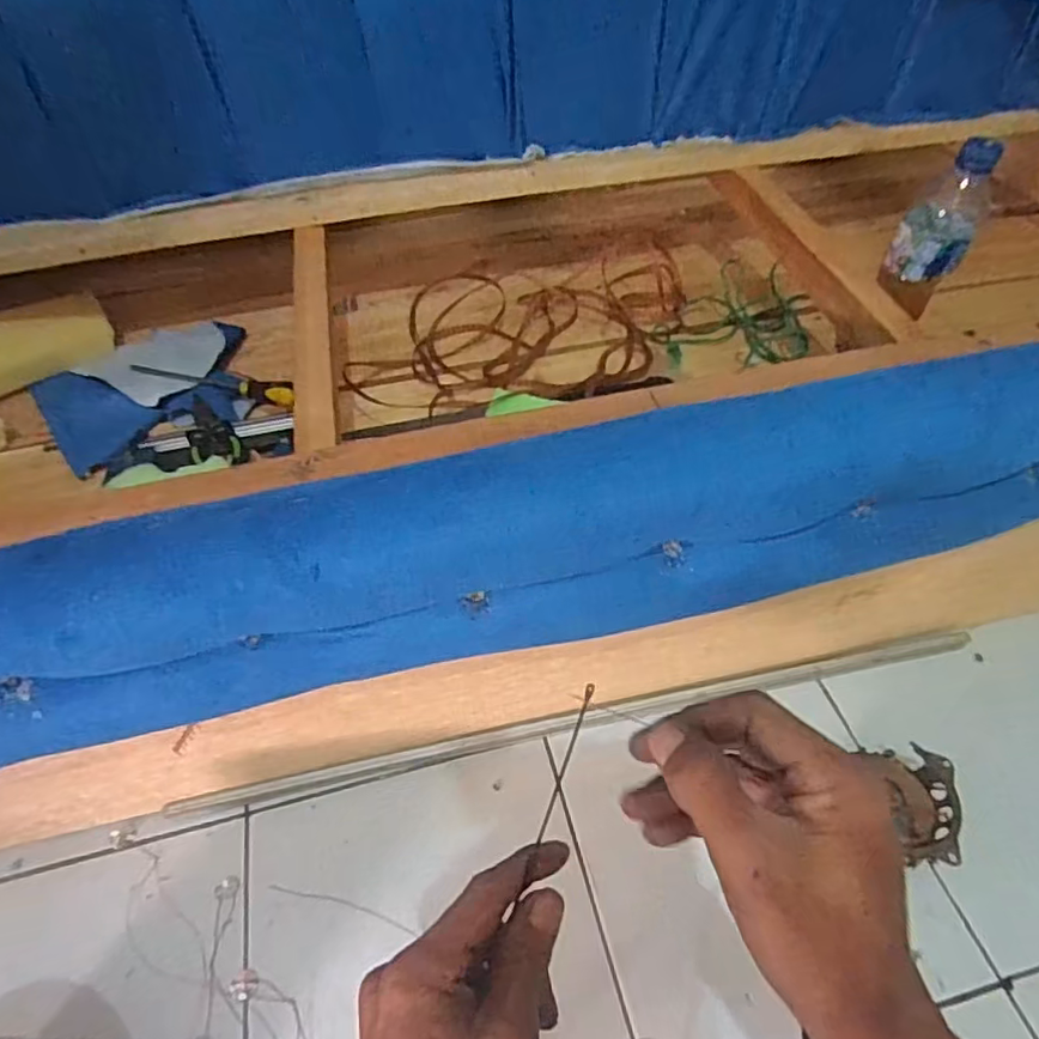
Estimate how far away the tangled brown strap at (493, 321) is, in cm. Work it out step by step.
Opposite edges: (341, 364), (685, 309)
Real size ~ 40.3 cm
Size in pixels = sqrt((685 - 341)**2 + (364 - 309)**2) = 348 px
Focal length ~ 680 px
Distance from the camera = focal length * real size / size in pixels = 680 * 40.3 / 348 = 78.7 cm
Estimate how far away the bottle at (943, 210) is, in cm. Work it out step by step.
Opposite edges: (988, 137), (909, 284)
Real size ~ 15.4 cm
Size in pixels = sqrt((988 - 909)**2 + (284 - 137)**2) = 167 px
Distance from the camera = focal length * real size / size in pixels = 680 * 15.4 / 167 = 62.7 cm
